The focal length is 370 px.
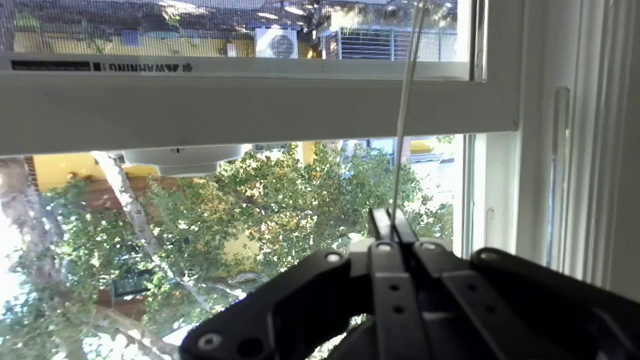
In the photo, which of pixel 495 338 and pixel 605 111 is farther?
pixel 605 111

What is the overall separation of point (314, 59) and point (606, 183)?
249 mm

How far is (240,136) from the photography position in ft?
0.756

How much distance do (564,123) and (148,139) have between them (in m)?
0.311

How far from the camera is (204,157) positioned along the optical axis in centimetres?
23.7

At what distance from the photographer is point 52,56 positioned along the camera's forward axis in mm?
230

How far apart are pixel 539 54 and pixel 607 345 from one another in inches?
10.92

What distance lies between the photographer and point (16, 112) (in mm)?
191

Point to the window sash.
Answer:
(250, 107)

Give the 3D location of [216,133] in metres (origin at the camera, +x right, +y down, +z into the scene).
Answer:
(-0.066, -0.030, 0.226)

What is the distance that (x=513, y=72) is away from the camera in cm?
30.2

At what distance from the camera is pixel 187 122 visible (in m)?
0.220

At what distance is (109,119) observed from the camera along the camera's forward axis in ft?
0.676

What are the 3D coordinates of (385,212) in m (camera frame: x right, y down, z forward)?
(0.027, 0.013, 0.160)

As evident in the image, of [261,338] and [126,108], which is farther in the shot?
[126,108]

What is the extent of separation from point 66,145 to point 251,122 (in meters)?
0.102

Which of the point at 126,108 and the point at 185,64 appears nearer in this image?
the point at 126,108

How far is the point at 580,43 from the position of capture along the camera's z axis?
0.932 ft

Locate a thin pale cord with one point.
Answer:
(401, 115)
